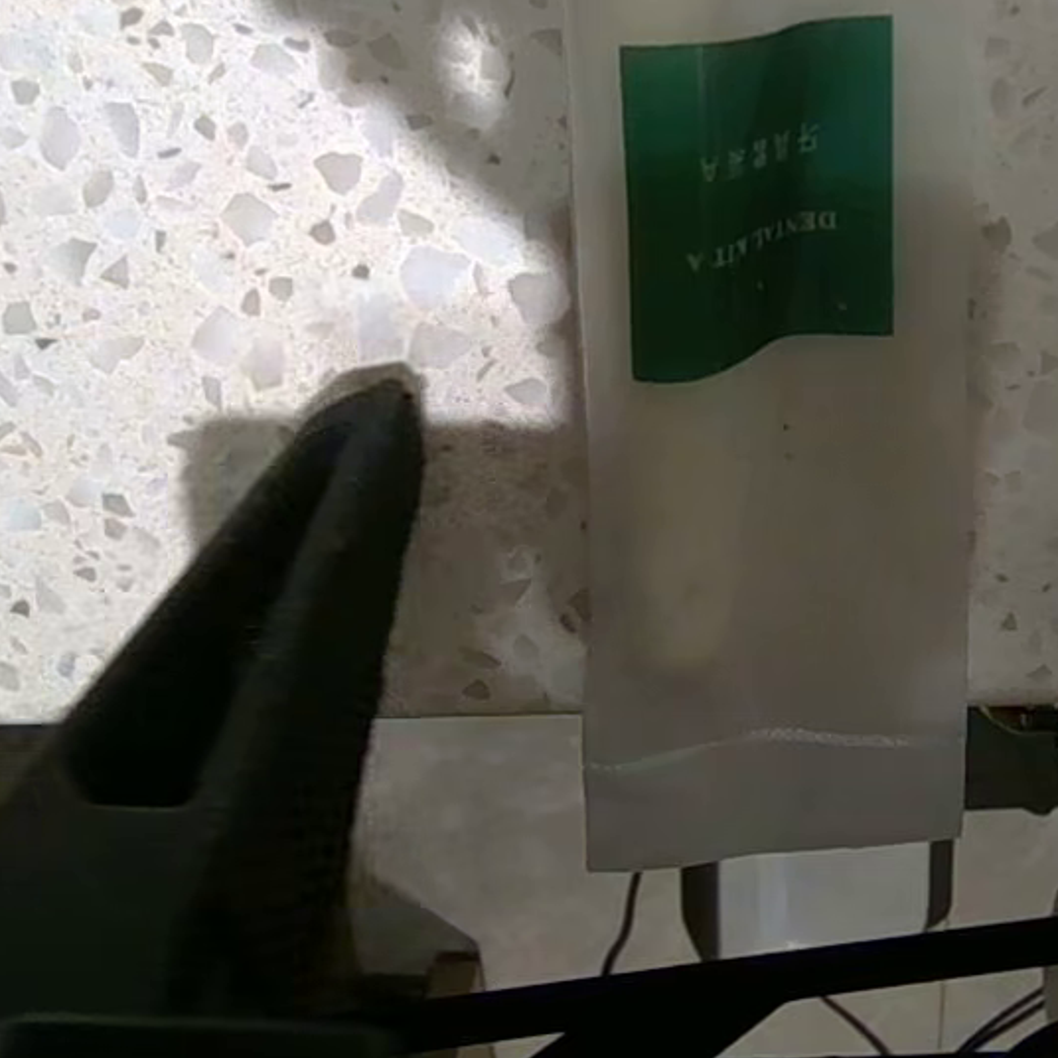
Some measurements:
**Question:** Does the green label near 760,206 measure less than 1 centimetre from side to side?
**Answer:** no

